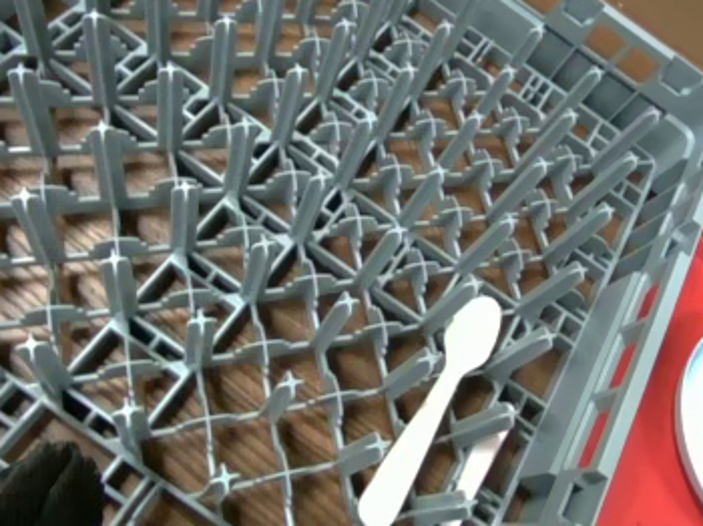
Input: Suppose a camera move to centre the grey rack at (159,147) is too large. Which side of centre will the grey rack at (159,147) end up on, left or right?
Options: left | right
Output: right
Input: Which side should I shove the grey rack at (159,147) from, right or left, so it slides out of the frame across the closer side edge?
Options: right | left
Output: right
